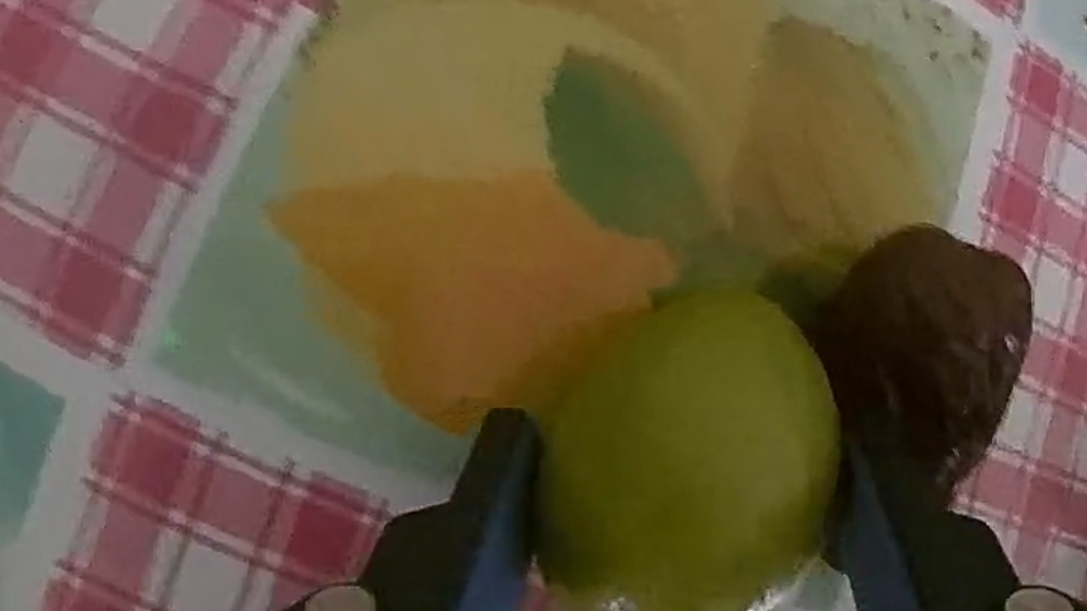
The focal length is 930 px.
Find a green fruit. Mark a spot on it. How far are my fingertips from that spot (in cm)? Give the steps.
Where the fingertips would meet: at (675, 431), depth: about 13.1 cm
Green fruit: at (690, 452), depth: about 10.8 cm
Forward = object depth - fingertip depth = 10.8 - 13.1 = -2.3 cm
Right of the fingertips: about 0.2 cm
Down from the fingertips: about -0.3 cm
Total distance = sqrt(forward^2 + right^2 + down^2) = sqrt((-2.3)^2 + 0.2^2 + (-0.3)^2) = 2.3 cm
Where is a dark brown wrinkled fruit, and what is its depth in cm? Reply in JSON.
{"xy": [925, 330], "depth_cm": 12.9}
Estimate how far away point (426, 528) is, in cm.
9.3
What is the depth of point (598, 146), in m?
0.144
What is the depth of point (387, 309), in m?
0.127
